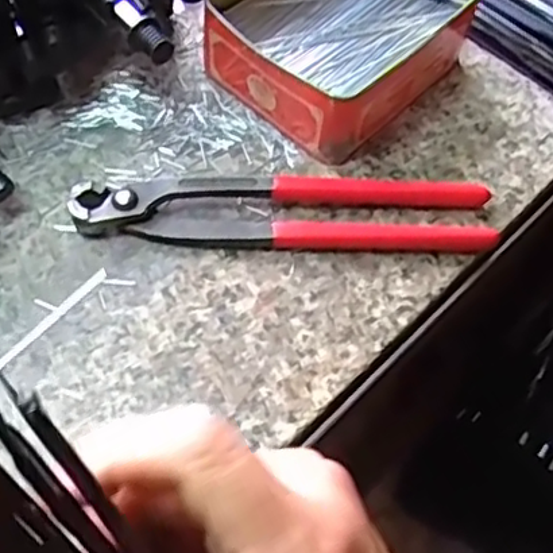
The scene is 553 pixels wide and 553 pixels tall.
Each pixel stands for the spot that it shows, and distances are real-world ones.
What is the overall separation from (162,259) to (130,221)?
0.075ft

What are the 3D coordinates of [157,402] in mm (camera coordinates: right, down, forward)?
(-50, 53, 327)

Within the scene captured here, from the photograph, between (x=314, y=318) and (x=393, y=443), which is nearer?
(x=314, y=318)

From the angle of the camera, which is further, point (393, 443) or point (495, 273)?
point (393, 443)

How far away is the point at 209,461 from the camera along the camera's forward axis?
160 millimetres

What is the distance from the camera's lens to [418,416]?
1.03 metres

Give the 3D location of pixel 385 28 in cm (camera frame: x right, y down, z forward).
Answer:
(5.7, -13.1, 41.0)

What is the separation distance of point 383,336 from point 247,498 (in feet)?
0.64

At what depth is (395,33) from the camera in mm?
408

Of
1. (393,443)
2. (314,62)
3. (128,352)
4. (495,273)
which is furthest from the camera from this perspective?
(393,443)

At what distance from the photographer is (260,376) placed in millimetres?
336

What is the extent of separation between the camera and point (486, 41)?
44.3 centimetres

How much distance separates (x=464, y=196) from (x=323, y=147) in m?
0.07

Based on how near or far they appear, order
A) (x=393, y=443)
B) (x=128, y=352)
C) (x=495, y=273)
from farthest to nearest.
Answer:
(x=393, y=443), (x=495, y=273), (x=128, y=352)

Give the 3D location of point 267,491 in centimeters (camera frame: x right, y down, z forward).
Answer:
(-0.2, 4.5, 16.4)

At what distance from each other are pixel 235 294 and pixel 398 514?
0.79 m

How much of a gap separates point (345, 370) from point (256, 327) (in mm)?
43

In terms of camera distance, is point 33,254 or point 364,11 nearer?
point 33,254

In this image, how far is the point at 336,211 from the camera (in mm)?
379

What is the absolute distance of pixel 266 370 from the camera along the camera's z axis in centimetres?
33.7

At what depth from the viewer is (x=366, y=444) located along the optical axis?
104.5 cm

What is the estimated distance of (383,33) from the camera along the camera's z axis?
408 mm

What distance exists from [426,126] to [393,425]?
0.69 metres
